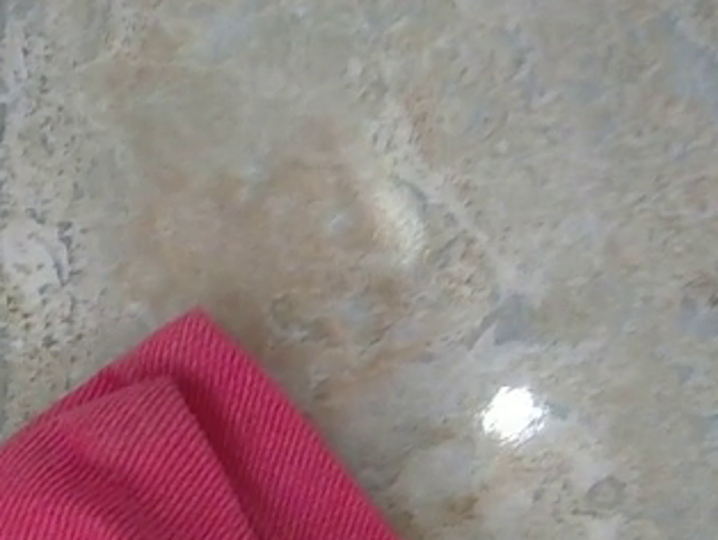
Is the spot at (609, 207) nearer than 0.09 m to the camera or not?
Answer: nope
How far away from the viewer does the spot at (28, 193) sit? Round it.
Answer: 0.16 m
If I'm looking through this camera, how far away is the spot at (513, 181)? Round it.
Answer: 0.16 m
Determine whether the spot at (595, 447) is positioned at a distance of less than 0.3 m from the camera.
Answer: yep
